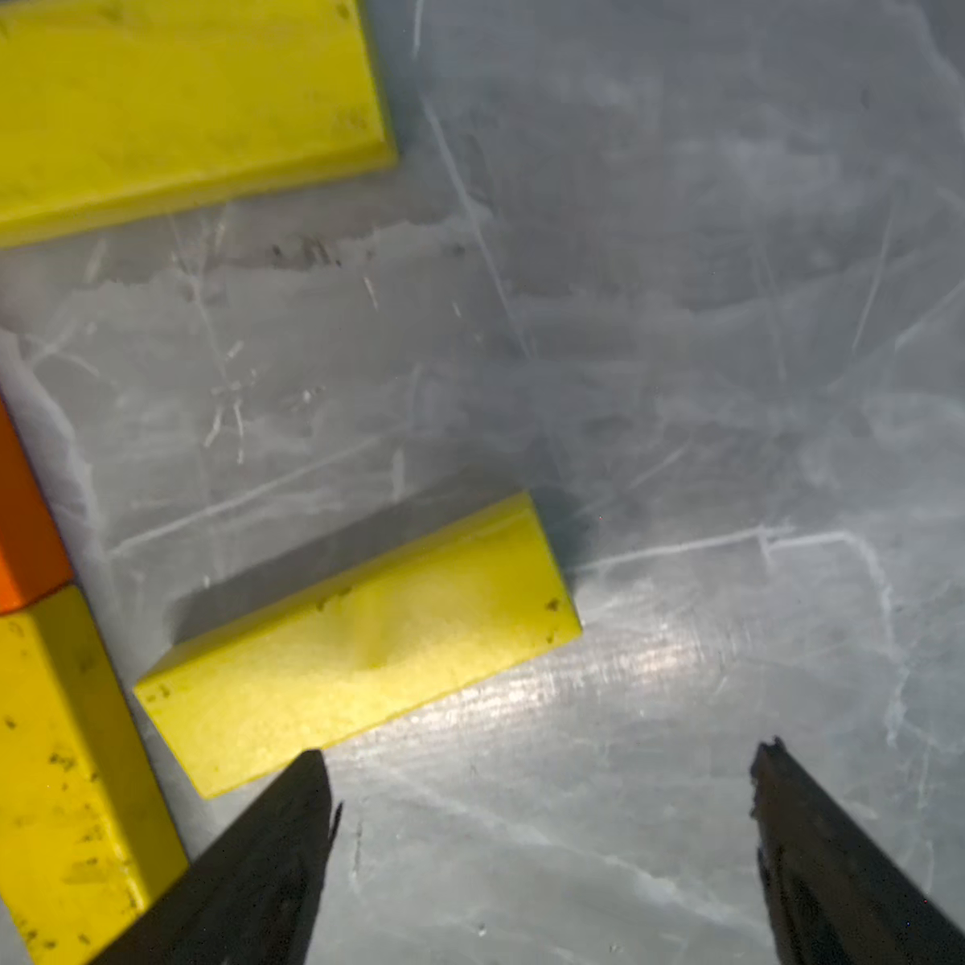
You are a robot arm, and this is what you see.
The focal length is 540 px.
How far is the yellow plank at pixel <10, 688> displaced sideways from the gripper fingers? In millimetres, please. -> Left by 109 millimetres.
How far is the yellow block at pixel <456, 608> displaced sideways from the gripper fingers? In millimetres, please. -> Left by 19 millimetres.
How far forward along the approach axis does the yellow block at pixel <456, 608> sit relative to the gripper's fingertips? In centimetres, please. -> 2.7 centimetres.
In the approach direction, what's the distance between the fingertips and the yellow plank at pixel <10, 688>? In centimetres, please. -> 1.6 centimetres.
